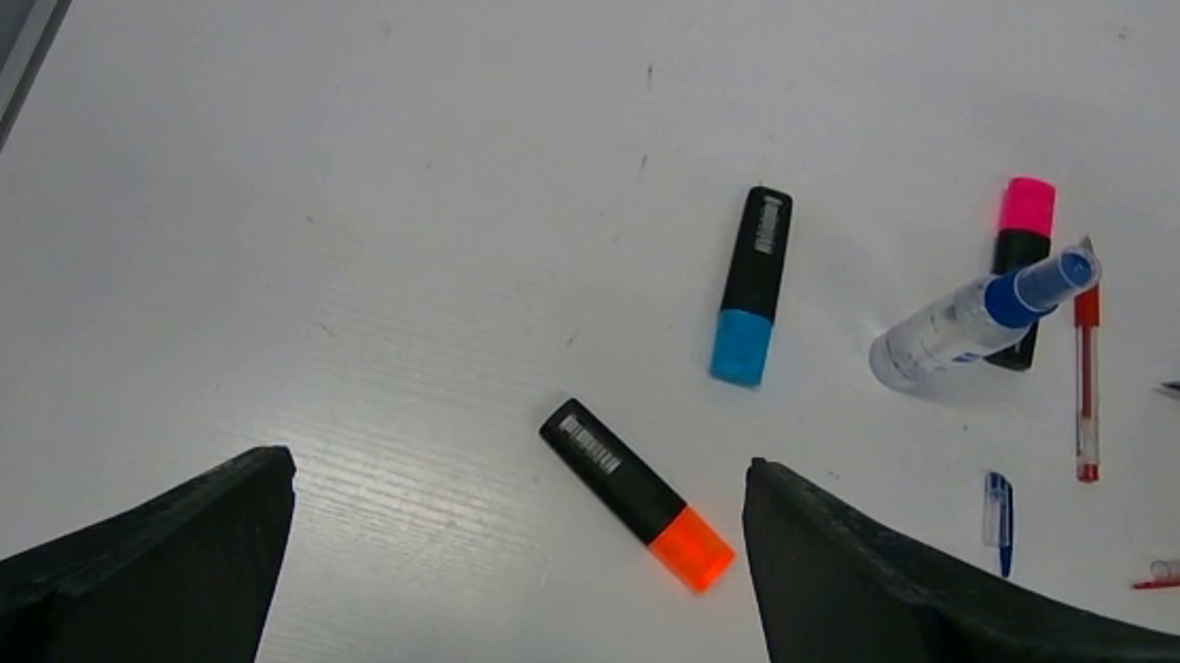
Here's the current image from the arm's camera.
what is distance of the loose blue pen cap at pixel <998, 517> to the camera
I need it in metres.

0.409 m.

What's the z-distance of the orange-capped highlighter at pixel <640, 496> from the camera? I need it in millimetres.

375 mm.

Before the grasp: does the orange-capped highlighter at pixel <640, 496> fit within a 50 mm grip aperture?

Yes.

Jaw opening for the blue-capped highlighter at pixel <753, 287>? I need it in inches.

1.0 in.

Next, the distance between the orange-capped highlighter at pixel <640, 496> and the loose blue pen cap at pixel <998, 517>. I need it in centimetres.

18.5 cm.

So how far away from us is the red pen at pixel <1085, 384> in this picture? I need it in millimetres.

433 mm.

